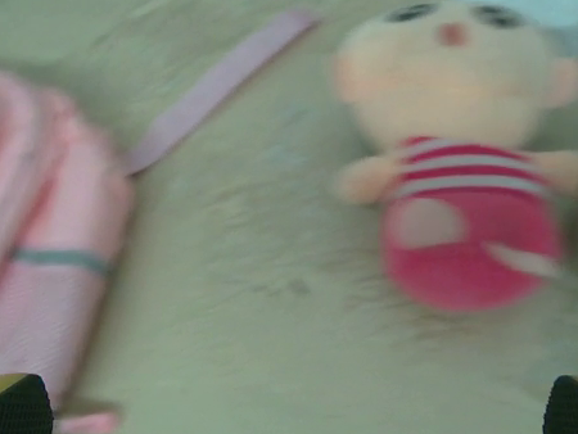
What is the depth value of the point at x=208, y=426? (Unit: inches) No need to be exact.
11 in.

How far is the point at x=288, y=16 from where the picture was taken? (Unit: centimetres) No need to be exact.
42 cm.

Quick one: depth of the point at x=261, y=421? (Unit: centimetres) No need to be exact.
28 cm.

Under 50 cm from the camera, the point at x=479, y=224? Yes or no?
Yes.

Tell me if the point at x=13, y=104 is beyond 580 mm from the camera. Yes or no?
No.

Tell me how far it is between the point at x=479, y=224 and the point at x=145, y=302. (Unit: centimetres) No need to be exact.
21 cm.

